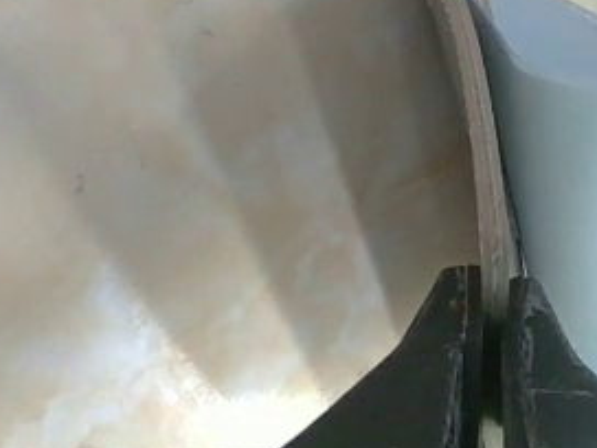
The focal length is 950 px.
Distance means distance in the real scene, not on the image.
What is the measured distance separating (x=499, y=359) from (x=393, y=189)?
0.089 m

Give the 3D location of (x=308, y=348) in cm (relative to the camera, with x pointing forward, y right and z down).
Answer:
(19.3, 0.3, 2.5)

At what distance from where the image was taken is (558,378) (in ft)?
0.317

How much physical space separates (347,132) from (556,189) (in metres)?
0.049

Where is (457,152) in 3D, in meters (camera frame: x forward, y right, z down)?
(0.207, 0.035, -0.016)

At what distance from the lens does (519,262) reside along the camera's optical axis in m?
0.151

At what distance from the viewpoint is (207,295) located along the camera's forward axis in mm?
173

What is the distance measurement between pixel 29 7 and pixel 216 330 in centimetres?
6.6

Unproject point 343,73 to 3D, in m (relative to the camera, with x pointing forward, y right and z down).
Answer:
(0.178, 0.009, -0.028)

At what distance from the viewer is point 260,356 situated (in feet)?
0.608

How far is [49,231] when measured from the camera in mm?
149

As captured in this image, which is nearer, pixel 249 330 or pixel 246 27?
pixel 246 27

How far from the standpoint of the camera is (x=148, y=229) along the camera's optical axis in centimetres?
16.0

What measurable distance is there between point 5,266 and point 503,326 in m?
0.073

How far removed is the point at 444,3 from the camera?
0.168 meters

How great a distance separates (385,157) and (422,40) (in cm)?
2.5

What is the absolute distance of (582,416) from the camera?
0.086 meters

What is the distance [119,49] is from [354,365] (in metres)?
0.089

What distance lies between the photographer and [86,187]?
0.151 meters
